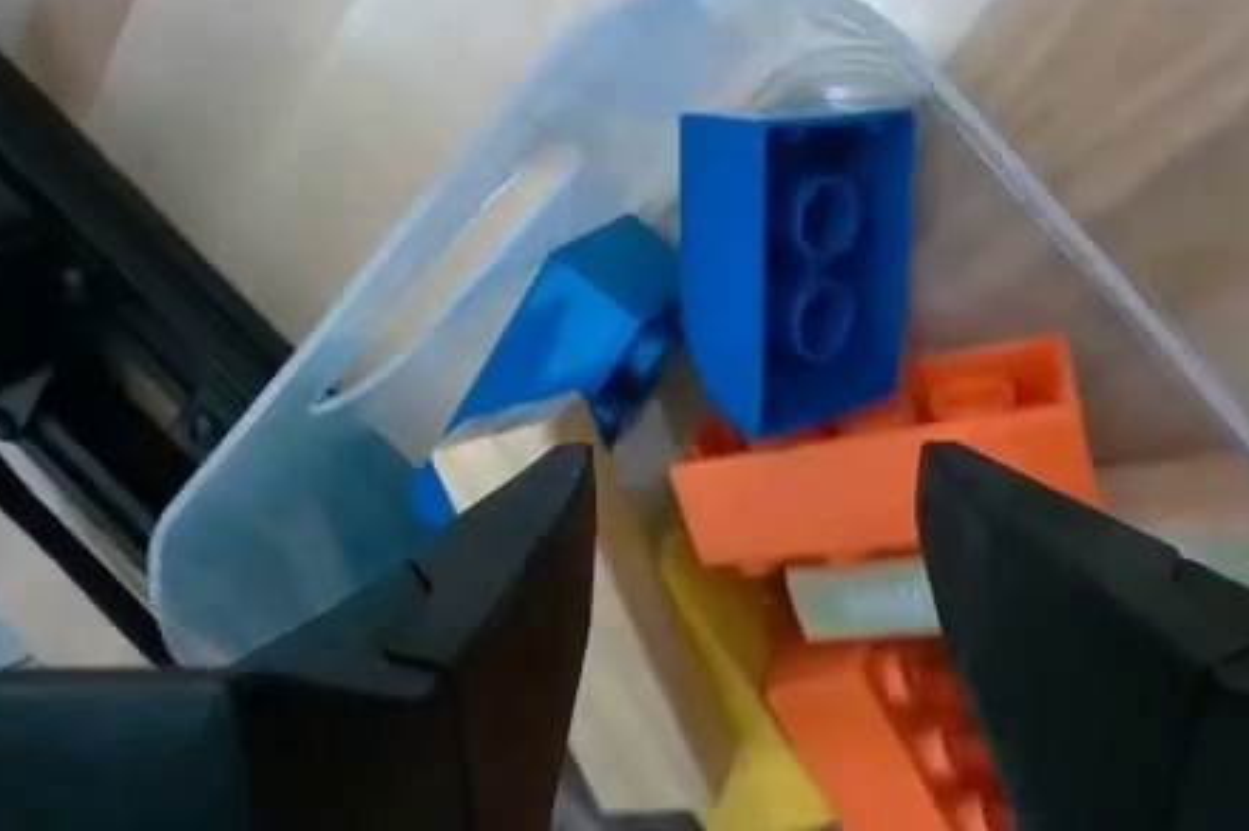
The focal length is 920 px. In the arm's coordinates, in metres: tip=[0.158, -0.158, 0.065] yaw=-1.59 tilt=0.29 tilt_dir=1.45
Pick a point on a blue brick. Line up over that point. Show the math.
Blue brick: pixel (796, 262)
Where the gripper would land: (797, 391)
Offset right in the image ≈ -0.001 m
Offset up in the image ≈ 0.020 m
Image right, in the arm's axes = (cos(yaw), sin(yaw)) = (cos(-1.59), sin(-1.59)) = (-0.019, -1.000)
Image up, in the arm's axes = (-sin(yaw), cos(yaw)) = (1.000, -0.019)
Move = offset right · image right + offset up · image up = -0.001 · (-0.019, -1.000) + 0.020 · (1.000, -0.019) = (0.020, 0.001) m
New position = tip + move = (0.158, -0.158) + (0.020, 0.001) = (0.178, -0.157) m
Length of the move = √(0.020² + 0.001²) = 0.02002 m
Lined up before the move (within 0.02 m)? 0.02002 ≥ 0.02, so no
